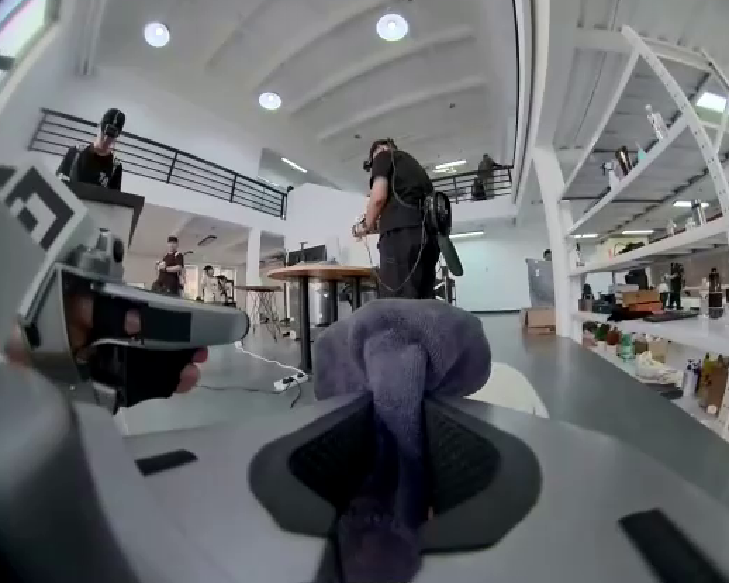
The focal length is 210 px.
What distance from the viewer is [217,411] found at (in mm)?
876

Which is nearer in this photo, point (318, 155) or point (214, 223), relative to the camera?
point (214, 223)

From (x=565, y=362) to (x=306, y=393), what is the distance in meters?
1.75

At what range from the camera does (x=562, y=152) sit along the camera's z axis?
6.159 feet

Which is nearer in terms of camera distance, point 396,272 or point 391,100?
point 396,272

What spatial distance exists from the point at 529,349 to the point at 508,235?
4.46 meters

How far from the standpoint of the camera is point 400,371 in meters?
0.10

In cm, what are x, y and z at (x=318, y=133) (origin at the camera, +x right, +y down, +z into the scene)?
(-146.8, -462.7, 541.5)

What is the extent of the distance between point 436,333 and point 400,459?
0.232ft

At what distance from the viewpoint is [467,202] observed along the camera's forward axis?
4408mm

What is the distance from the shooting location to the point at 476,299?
5.19 m

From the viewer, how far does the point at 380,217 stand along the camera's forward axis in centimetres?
125.7

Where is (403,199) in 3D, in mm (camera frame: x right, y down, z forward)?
(216, -536, 1157)

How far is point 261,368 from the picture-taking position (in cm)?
160.2

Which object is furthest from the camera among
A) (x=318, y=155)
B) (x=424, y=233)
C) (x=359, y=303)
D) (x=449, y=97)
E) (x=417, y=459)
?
(x=318, y=155)

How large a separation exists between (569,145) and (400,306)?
3783 millimetres

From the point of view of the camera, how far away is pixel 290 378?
1260mm
